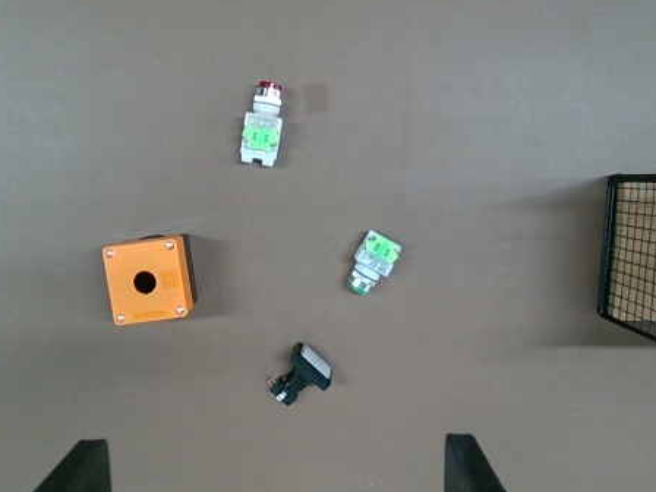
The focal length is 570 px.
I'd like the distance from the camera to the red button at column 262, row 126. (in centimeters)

56.5 centimeters

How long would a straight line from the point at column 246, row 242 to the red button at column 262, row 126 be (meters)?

0.124 meters

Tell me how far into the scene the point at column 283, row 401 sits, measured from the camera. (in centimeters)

61.1 centimeters

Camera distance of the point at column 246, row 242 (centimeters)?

60.3 centimeters

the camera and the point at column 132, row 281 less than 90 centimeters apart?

Yes

